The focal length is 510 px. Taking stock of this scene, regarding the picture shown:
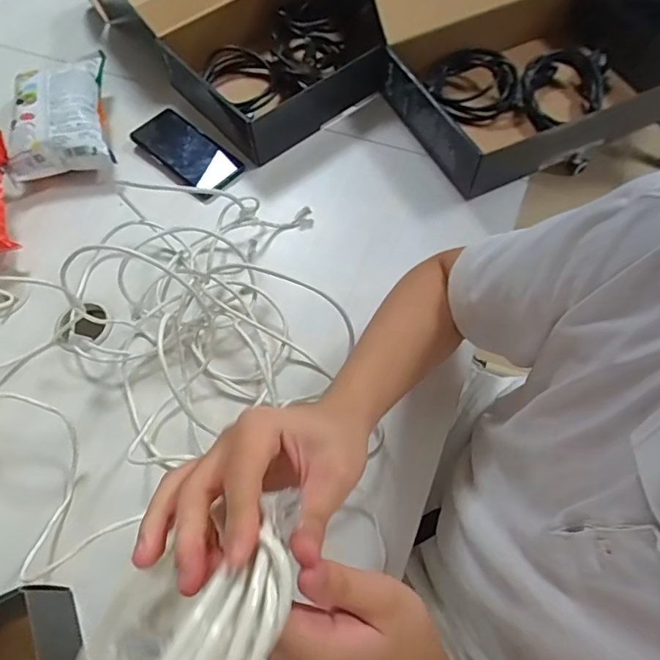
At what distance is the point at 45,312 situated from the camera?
0.614m

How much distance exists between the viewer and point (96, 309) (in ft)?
2.034

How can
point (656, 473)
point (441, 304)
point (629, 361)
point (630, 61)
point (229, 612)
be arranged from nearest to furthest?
point (229, 612) → point (656, 473) → point (629, 361) → point (441, 304) → point (630, 61)

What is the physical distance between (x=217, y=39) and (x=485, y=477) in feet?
2.544

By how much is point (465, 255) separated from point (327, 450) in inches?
10.14

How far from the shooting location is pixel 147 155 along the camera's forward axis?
72.0cm

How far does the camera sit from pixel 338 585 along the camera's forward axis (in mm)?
254

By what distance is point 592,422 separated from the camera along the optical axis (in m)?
0.310

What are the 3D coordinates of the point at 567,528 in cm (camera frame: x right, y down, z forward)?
(14.7, 12.3, 31.7)

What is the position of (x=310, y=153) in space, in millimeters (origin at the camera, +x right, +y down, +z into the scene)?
(-28, -253, 731)

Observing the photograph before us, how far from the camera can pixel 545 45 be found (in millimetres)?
810

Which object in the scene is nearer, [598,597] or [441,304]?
[598,597]

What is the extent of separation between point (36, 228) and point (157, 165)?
18.5cm

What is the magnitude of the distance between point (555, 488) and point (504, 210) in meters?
0.431

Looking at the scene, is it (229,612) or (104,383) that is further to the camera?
(104,383)

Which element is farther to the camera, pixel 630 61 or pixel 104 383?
pixel 630 61

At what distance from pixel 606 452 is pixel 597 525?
41 millimetres

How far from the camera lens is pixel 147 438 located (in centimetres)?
53.9

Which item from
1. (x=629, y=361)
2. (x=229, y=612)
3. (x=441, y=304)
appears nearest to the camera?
(x=229, y=612)

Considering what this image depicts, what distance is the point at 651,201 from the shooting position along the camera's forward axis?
28.3 centimetres

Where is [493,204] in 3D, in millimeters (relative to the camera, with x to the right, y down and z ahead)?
(216, -166, 675)

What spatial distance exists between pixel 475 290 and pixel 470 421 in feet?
0.765

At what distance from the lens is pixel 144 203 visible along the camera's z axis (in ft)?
2.115
